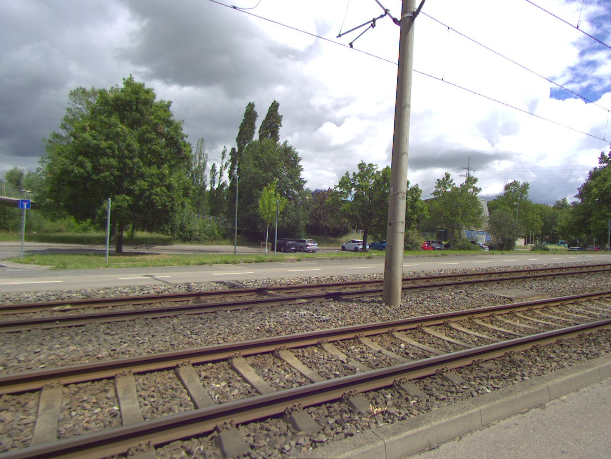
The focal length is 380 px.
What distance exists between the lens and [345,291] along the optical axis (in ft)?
27.0

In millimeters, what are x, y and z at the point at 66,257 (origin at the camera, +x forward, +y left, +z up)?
(19239, 12131, -1395)

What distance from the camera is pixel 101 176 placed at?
71.4ft

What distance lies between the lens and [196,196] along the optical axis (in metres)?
59.9

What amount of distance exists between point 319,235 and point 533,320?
4674 centimetres

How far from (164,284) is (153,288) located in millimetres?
419

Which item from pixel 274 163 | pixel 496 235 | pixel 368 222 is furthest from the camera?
pixel 274 163

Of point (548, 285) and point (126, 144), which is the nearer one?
point (548, 285)

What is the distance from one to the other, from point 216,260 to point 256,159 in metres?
29.0

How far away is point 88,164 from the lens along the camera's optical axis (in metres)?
21.6

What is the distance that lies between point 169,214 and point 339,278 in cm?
1744

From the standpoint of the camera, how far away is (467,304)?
766cm

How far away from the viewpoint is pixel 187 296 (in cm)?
786

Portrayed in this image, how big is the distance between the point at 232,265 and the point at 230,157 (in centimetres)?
5252

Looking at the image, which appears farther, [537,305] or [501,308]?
[537,305]

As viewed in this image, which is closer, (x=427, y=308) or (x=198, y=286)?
(x=427, y=308)

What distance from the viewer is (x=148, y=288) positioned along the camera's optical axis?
8251mm

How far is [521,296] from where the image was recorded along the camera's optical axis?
8.97 metres

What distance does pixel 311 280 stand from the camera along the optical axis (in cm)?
1011

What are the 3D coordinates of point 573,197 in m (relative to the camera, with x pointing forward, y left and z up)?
(46.87, -33.80, 3.85)

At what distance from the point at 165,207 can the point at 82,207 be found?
15.3 feet

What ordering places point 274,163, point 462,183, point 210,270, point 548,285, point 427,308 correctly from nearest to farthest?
point 427,308 < point 548,285 < point 210,270 < point 274,163 < point 462,183

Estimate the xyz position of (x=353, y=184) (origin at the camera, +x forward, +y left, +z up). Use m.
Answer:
(33.66, -4.26, 3.83)
